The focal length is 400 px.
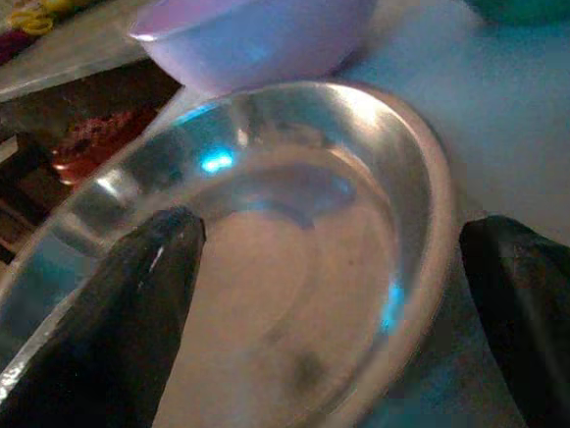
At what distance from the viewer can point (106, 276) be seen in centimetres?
6.7

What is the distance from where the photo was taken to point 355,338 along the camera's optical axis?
0.11m

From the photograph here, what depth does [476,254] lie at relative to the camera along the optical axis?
8.8cm

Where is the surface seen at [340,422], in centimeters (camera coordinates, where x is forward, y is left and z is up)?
(7.3, -1.0, -3.8)

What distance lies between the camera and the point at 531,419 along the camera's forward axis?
0.233 feet

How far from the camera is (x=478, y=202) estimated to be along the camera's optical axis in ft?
0.40

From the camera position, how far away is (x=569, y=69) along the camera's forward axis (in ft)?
0.46

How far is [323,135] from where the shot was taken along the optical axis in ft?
0.52

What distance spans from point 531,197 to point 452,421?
0.07 metres

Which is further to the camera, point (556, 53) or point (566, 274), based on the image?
point (556, 53)

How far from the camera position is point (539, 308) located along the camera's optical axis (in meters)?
0.07

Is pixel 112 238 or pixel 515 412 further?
pixel 112 238

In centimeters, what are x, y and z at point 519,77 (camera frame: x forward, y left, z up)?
(15.0, -9.0, 5.3)

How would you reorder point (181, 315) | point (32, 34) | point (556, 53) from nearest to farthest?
1. point (181, 315)
2. point (556, 53)
3. point (32, 34)

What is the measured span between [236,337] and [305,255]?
0.03 meters

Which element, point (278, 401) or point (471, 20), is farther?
point (471, 20)

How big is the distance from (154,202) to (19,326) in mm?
71

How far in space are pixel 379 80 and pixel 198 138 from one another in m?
0.09

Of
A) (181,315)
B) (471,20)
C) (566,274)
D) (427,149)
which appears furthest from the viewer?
(471,20)

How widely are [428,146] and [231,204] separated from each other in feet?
0.29

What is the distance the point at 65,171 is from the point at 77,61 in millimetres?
606

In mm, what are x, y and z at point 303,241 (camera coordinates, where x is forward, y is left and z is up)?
(141, -7, -10)

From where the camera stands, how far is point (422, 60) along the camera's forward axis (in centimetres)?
18.5
